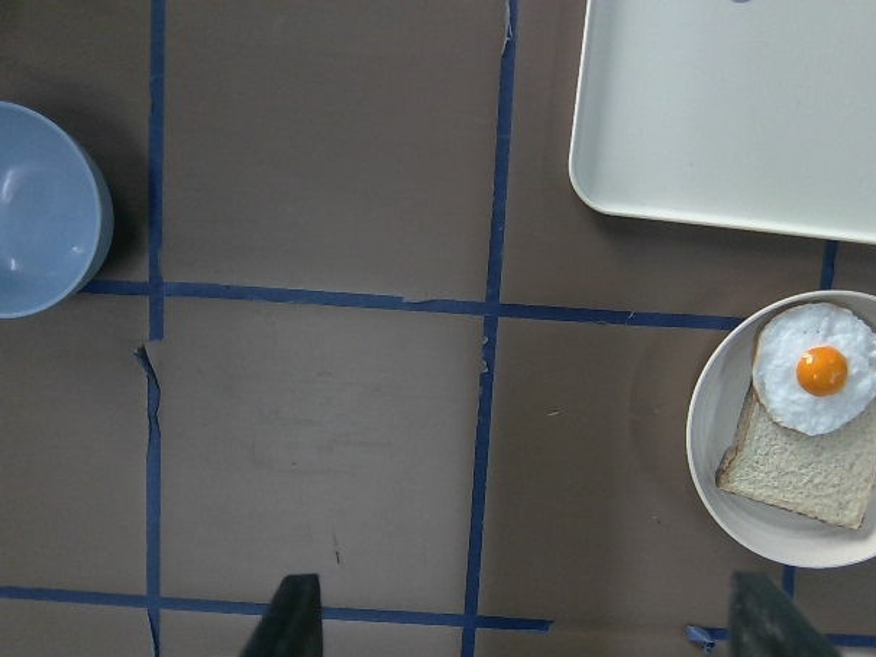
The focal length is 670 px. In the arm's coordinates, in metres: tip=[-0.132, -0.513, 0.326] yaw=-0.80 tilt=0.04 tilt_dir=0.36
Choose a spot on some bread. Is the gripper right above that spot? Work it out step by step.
Bread: pixel (818, 478)
Going straight down, the gripper lands at: (480, 396)
Offset right in the picture: about 0.241 m
Offset up in the picture: about -0.062 m
Picture right, in the arm's axes = (cos(yaw), sin(yaw)) = (cos(-0.80), sin(-0.80)) = (0.697, -0.717)
Picture up, in the arm's axes = (-sin(yaw), cos(yaw)) = (0.717, 0.697)
Move = offset right * picture right + offset up * picture up = 0.241 * (0.697, -0.717) + (-0.062) * (0.717, 0.697) = (0.124, -0.216) m
New position = tip + move = (-0.132, -0.513) + (0.124, -0.216) = (-0.008, -0.729) m
Length of the move = sqrt(0.124^2 + (-0.216)^2) = 0.249 m
Lined up (within 0.02 m)? 0.249 >= 0.02, so no
